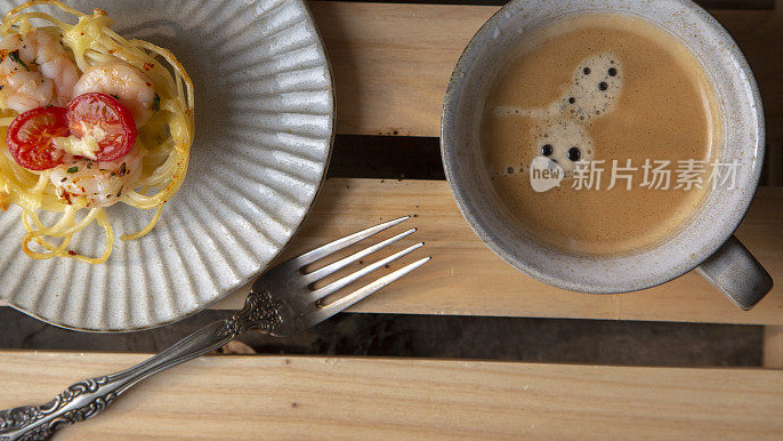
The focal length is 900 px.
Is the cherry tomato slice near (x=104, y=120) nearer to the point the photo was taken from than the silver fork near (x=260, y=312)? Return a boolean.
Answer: True
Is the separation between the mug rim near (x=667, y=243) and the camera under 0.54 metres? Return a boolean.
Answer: True
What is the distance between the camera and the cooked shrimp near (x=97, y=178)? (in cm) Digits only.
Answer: 29.6
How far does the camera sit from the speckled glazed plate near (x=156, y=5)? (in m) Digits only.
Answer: 0.325
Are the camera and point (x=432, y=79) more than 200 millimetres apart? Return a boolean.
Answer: True
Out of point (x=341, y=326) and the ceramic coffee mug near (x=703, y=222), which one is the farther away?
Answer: point (x=341, y=326)
